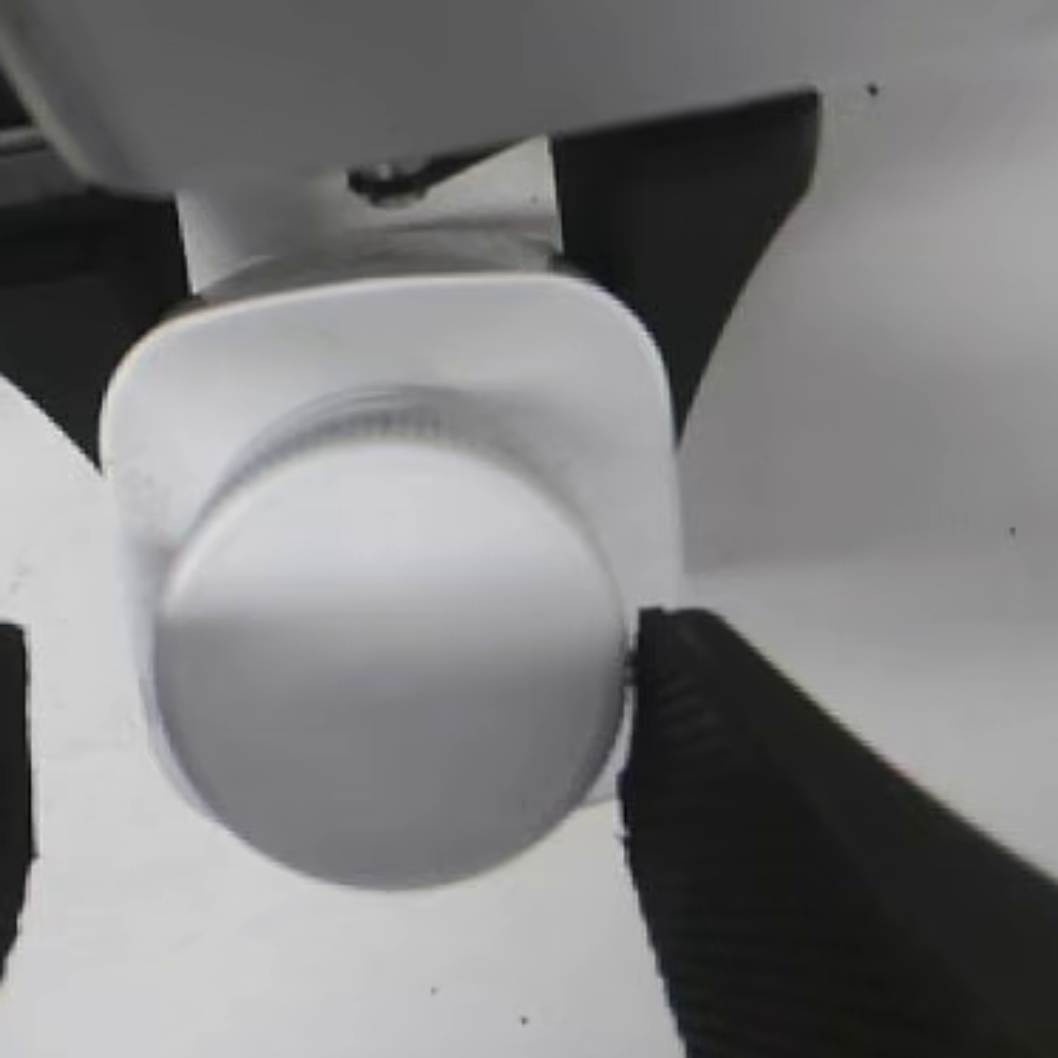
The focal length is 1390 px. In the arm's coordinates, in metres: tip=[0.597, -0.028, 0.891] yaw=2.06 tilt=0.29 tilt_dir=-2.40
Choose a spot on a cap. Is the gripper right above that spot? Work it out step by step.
Cap: at (387, 685)
Going straight down, the gripper lands at: (333, 722)
Offset right in the picture ≈ 0.005 m
Offset up in the picture ≈ 0.009 m
Picture right, in the arm's axes = (cos(yaw), sin(yaw)) = (cos(2.06), sin(2.06)) = (-0.470, 0.883)
Picture up, in the arm's axes = (-sin(yaw), cos(yaw)) = (-0.883, -0.470)
Move = offset right · picture right + offset up · picture up = 0.005 · (-0.470, 0.883) + 0.009 · (-0.883, -0.470) = (-0.010, 0.000) m
Target = tip + move = (0.597, -0.028) + (-0.010, 0.000) = (0.587, -0.028) m
Distance to move = √((-0.010)² + 0.000²) = 0.010 m
Lined up (within 0.02 m)? 0.010 < 0.02, so yes
